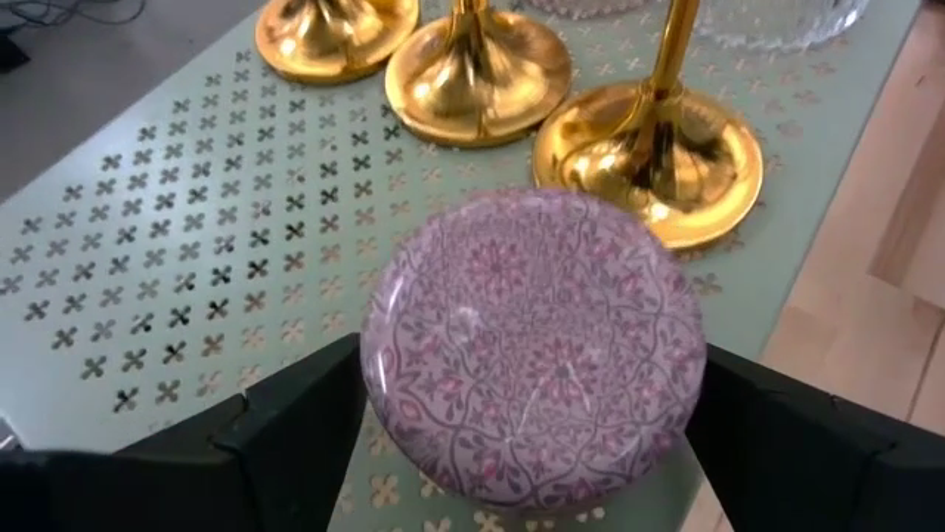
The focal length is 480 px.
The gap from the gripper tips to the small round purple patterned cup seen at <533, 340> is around 3.4cm.
